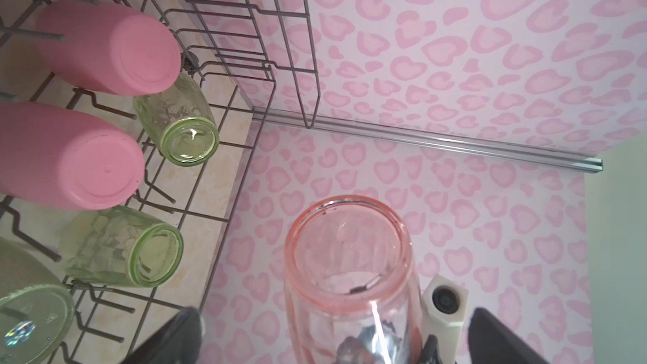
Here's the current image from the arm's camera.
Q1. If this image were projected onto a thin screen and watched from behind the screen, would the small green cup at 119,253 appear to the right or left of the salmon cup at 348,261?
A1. Right

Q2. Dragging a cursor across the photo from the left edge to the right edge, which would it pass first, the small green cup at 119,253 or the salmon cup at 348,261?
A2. The small green cup

